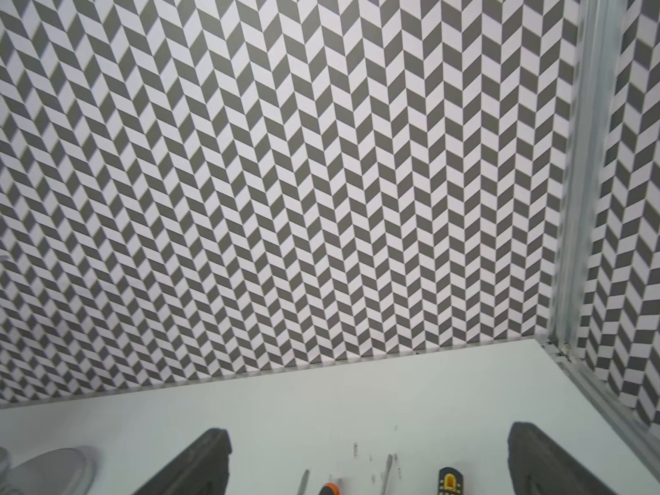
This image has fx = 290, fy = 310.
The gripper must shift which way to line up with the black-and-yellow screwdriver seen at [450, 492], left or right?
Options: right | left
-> right
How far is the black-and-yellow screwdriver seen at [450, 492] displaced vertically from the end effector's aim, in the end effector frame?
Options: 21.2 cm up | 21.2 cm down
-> 21.2 cm down
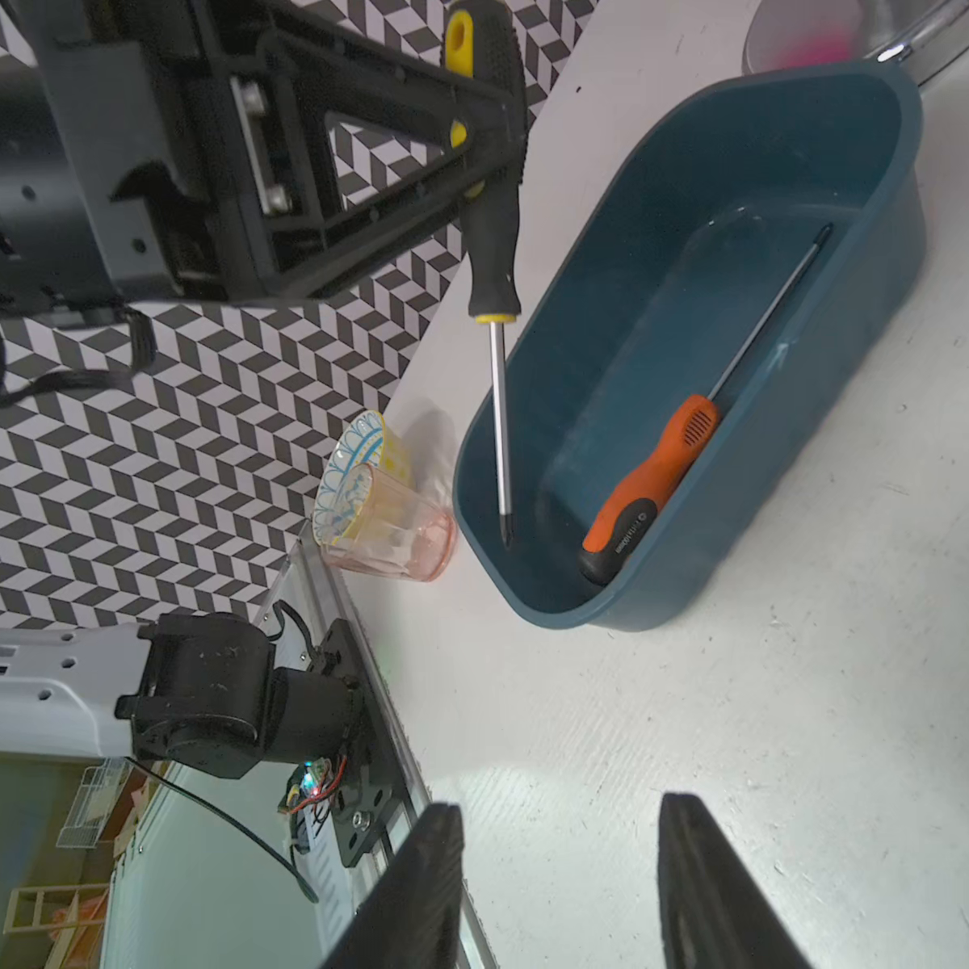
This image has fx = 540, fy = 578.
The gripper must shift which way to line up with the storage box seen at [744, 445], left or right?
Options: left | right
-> right
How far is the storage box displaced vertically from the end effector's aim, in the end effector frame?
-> 1.7 cm up.
